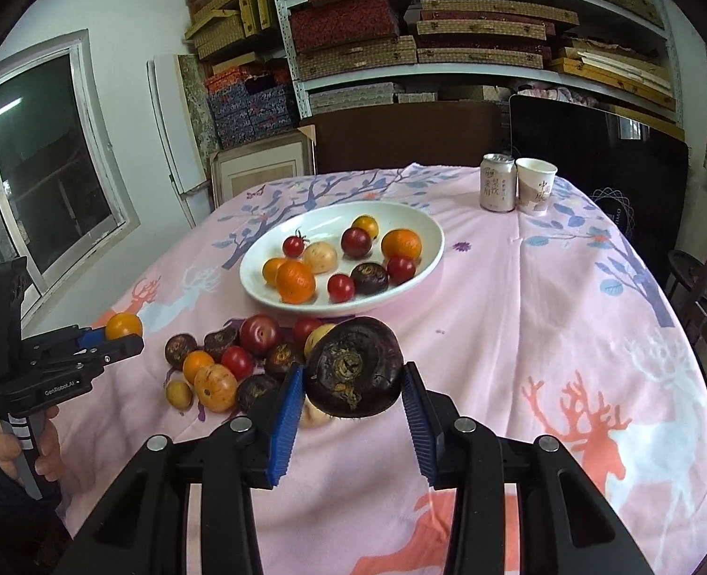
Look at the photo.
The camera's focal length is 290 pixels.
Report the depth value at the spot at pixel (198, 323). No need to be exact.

about 33 centimetres

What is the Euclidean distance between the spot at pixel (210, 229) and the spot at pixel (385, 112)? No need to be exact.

about 92 centimetres

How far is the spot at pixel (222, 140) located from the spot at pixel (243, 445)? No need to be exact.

about 182 centimetres

